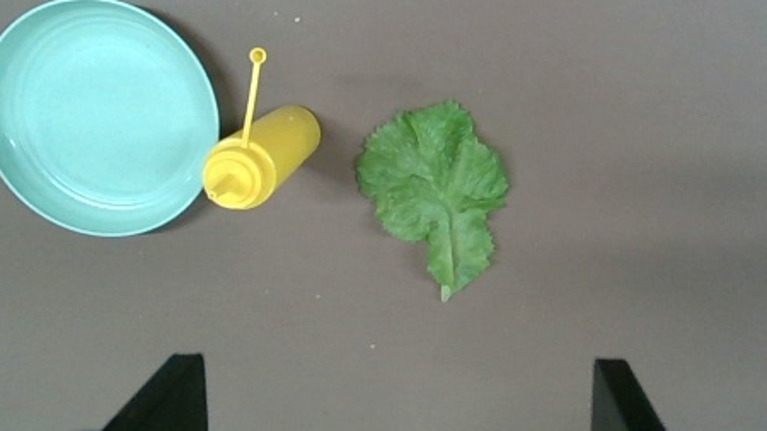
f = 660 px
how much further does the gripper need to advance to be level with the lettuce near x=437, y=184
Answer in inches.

roughly 15.2 inches

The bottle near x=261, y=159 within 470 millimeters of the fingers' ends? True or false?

true

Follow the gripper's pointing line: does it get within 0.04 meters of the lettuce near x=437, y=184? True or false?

true

